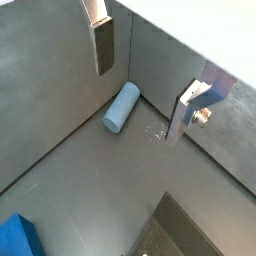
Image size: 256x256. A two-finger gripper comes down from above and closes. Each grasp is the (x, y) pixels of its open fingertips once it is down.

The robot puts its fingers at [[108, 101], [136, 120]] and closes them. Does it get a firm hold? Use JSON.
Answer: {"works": true}

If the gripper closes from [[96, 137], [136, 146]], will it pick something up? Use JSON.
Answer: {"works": false, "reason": "misses"}

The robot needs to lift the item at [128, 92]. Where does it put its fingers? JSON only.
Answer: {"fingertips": [[104, 106], [140, 114]]}

